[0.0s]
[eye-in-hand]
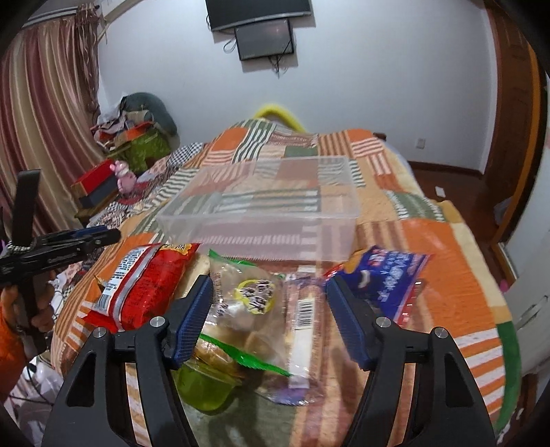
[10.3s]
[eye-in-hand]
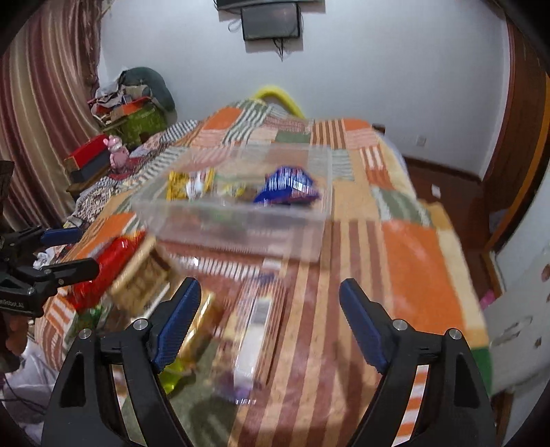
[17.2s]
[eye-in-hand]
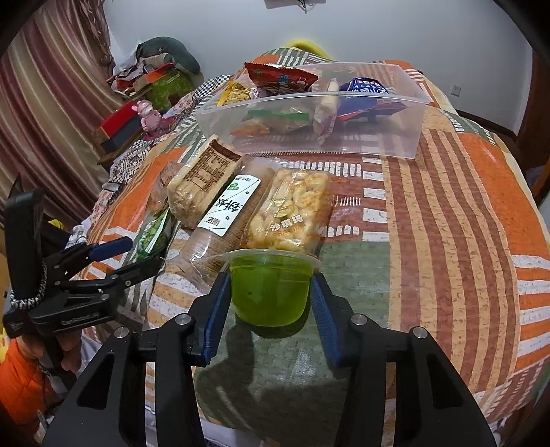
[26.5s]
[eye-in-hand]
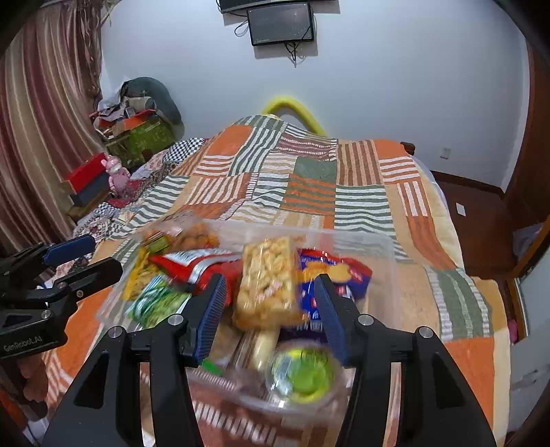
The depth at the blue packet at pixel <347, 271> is eighteen centimetres.
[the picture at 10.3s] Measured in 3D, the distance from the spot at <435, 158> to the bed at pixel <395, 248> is one hundred ninety centimetres.
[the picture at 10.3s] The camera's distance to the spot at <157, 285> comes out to nineteen centimetres.
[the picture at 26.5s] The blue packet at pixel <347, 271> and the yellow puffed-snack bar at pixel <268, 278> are seven centimetres apart.
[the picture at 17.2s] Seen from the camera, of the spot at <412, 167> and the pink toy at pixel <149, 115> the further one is the pink toy at pixel <149, 115>.
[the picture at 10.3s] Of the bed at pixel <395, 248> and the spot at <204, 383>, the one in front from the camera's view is the spot at <204, 383>.
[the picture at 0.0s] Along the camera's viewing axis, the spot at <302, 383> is fourteen centimetres out.
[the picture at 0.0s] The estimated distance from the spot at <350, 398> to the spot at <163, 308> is seventeen centimetres.
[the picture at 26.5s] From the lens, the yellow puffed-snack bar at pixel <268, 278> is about sixteen centimetres away.
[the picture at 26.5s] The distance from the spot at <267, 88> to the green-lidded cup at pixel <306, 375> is one hundred fifty-five centimetres.
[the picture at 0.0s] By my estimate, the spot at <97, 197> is ninety centimetres from the camera.
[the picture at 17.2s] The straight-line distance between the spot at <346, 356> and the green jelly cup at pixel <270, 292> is six centimetres.
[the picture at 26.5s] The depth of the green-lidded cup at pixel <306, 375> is thirteen centimetres.
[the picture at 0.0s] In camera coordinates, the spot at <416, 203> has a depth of twenty-nine centimetres.
